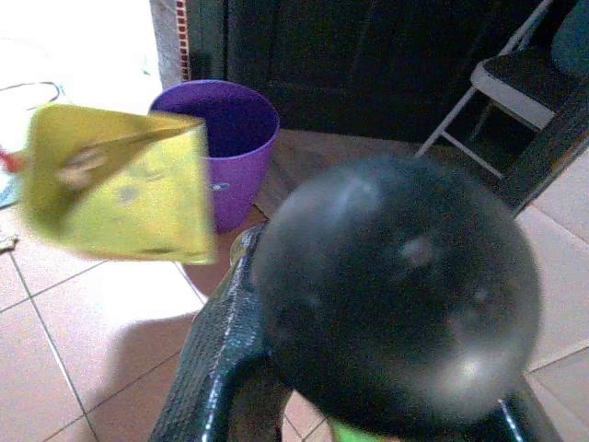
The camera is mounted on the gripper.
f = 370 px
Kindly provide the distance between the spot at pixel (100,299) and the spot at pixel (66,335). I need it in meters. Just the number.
0.098
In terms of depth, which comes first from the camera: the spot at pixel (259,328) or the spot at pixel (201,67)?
spot at pixel (259,328)
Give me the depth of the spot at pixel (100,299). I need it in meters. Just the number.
0.877
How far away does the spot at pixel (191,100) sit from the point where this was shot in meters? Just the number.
0.905
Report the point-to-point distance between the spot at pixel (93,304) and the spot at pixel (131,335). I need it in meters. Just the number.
0.123
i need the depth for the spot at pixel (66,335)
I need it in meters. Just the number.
0.823
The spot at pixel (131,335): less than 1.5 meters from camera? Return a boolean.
true
